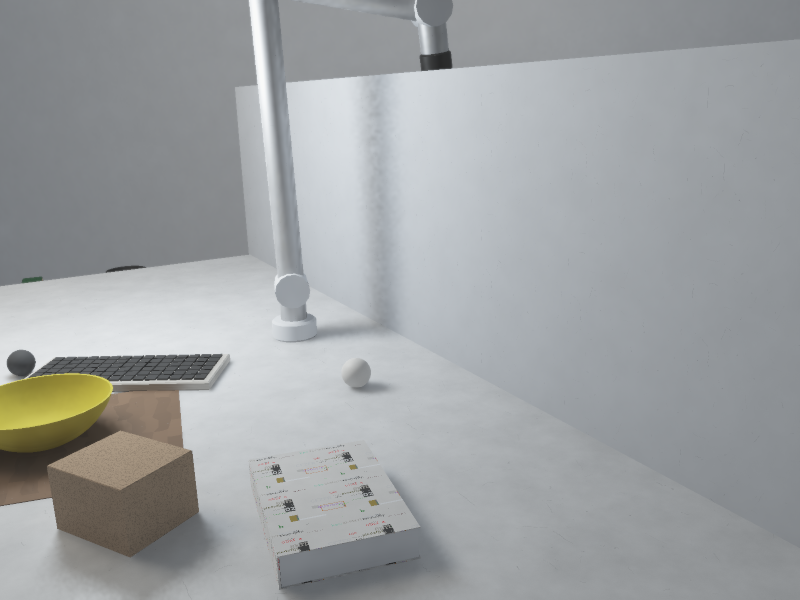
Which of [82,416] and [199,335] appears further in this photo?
[199,335]

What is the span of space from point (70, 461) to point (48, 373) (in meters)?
0.473

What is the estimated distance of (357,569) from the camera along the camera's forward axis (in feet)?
2.271

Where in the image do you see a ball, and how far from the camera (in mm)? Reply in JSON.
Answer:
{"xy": [356, 372], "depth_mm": 1107}

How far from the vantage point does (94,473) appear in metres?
0.737

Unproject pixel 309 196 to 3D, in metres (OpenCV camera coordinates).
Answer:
(-0.201, -0.230, 1.666)

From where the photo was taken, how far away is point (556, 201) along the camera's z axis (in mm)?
938

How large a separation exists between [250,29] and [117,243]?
1.426 m

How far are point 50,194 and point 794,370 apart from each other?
4.253 m

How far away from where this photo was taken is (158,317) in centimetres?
153.3

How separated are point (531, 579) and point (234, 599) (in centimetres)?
26.5

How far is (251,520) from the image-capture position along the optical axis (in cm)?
78.2

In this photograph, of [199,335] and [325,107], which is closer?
[199,335]

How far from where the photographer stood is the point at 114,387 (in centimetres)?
113.9

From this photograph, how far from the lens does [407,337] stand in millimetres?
1352

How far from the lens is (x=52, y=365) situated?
1.217 metres

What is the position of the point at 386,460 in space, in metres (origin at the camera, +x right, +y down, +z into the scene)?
(-0.016, 0.193, 0.902)
